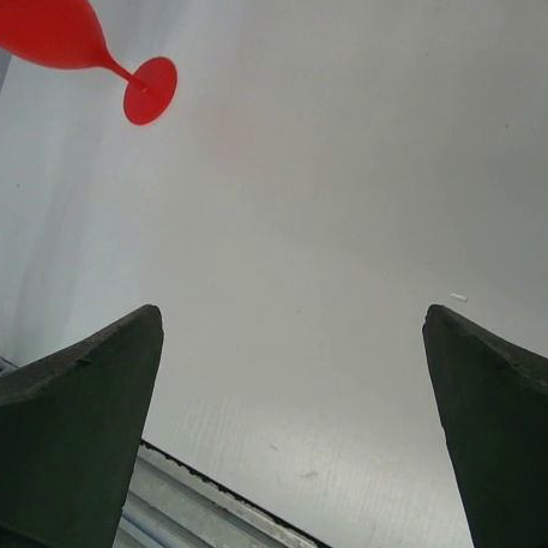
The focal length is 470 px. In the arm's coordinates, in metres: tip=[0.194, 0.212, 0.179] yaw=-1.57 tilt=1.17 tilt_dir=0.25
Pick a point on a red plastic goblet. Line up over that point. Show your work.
Red plastic goblet: pixel (44, 20)
Going straight down, the gripper lands at: (427, 335)
Error right in the image ~ -0.244 m
Error up in the image ~ 0.236 m
Image right, in the arm's axes = (cos(yaw), sin(yaw)) = (cos(-1.57), sin(-1.57)) = (0.001, -1.000)
Image up, in the arm's axes = (-sin(yaw), cos(yaw)) = (1.000, 0.001)
Move = error right * image right + error up * image up = -0.244 * (0.001, -1.000) + 0.236 * (1.000, 0.001) = (0.236, 0.244) m
Target = tip + move = (0.194, 0.212) + (0.236, 0.244) = (0.430, 0.456) m
Length of the move = sqrt(0.236**2 + 0.244**2) = 0.339 m
Already lined up (within 0.02 m)? 0.339 >= 0.02, so no
